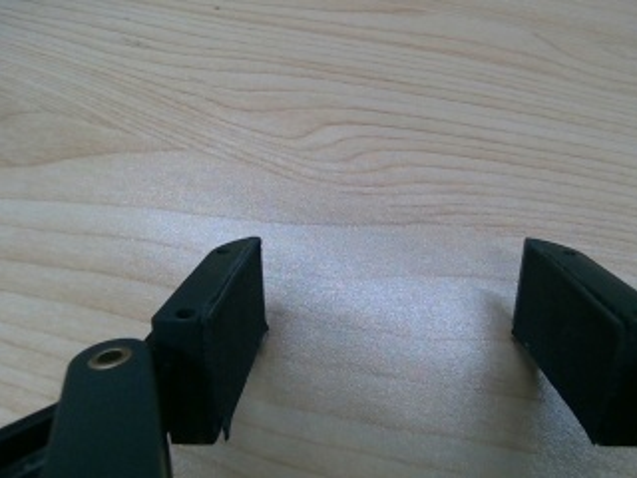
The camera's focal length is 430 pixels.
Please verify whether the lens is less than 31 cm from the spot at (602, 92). yes
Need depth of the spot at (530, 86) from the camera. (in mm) Maybe 143 mm.
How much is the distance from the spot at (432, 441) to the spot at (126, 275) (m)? Roughly 0.085 m in a straight line.
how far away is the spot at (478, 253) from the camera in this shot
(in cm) 11.2 cm or so.
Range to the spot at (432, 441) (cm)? Somewhere near 9.0 cm.
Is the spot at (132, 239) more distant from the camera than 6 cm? yes
